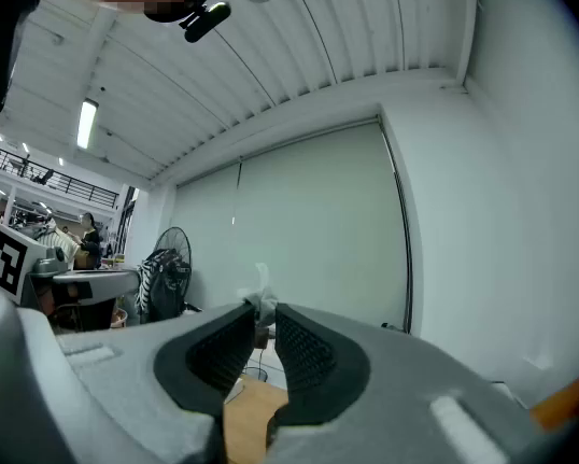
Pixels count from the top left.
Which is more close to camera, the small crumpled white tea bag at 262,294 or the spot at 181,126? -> the small crumpled white tea bag at 262,294
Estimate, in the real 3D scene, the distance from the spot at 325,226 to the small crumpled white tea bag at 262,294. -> approximately 1.36m
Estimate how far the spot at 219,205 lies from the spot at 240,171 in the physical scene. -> approximately 0.53m
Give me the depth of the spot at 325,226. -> approximately 1.43m
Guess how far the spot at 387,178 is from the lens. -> approximately 1.27m
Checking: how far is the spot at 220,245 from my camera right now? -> approximately 1.89m
